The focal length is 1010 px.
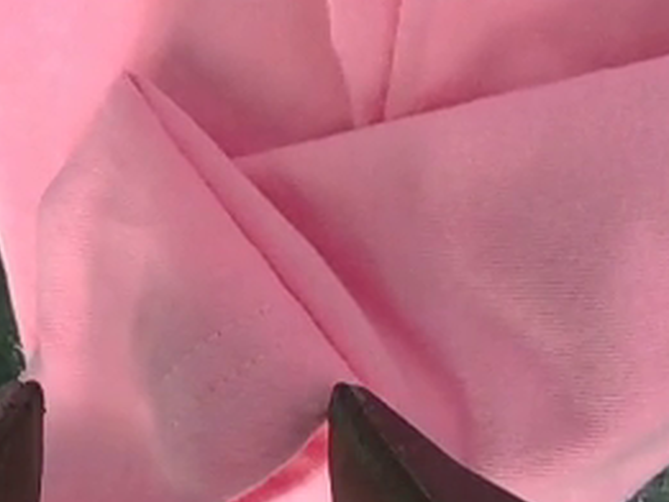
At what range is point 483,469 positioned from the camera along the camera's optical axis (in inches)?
6.05

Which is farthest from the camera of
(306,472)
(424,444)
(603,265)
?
(306,472)

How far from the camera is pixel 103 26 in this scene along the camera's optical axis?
18.2 cm

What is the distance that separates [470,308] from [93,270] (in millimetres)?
64

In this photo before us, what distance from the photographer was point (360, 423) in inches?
5.07

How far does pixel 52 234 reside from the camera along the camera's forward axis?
0.583 feet

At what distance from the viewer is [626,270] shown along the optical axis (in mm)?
144

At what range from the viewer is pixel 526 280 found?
0.150 meters

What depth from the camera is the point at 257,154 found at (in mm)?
176

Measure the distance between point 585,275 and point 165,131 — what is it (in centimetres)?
7.2

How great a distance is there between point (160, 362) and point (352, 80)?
5.6 centimetres

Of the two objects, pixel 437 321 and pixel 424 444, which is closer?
pixel 424 444

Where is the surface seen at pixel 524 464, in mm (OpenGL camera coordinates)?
(27, -32, -152)

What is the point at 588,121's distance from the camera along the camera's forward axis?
148 mm

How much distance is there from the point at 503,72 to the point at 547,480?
6.2 cm

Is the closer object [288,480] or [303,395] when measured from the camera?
[303,395]

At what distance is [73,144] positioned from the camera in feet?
0.630

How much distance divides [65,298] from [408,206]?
0.207ft

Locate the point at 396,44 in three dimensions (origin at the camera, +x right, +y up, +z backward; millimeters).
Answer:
(9, 33, -162)

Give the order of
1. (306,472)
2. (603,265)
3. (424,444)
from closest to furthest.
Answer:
1. (424,444)
2. (603,265)
3. (306,472)

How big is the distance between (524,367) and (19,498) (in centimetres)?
7.4

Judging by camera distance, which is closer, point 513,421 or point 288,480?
point 513,421

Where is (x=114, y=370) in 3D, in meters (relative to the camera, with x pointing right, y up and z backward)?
(-0.037, -0.020, -0.164)
